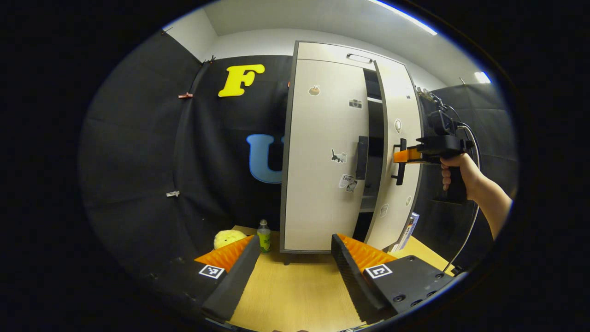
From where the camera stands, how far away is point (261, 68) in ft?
2.481

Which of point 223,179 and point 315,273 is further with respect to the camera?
point 223,179

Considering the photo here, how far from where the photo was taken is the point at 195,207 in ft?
2.697

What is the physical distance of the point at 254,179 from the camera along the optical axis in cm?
83.4

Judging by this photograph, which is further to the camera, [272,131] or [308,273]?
[272,131]

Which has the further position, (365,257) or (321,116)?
(321,116)

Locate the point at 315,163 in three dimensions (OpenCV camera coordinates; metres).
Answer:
(0.065, -0.017, 0.447)

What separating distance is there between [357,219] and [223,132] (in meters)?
0.858

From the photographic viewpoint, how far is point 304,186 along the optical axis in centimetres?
45.8

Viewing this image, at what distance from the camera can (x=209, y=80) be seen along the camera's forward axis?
0.722 m

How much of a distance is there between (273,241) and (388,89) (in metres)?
0.958

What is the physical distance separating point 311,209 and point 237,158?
56.5 centimetres

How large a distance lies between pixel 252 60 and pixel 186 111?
59.8 cm

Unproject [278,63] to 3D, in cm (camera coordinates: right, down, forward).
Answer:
(-10.5, -79.3, 75.4)

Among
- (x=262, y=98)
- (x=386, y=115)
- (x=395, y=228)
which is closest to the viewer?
(x=386, y=115)

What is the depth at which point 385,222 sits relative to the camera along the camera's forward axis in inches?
15.37

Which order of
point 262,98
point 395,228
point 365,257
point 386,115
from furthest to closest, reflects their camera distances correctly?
point 262,98 > point 395,228 > point 386,115 > point 365,257

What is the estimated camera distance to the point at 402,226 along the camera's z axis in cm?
44.3

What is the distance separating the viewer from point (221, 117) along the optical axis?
0.776 m

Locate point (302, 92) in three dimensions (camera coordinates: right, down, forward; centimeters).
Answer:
(2.7, -27.8, 42.1)

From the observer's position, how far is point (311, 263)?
0.562 meters

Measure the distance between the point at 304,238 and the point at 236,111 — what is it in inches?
32.72

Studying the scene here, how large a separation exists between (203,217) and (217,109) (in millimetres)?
842
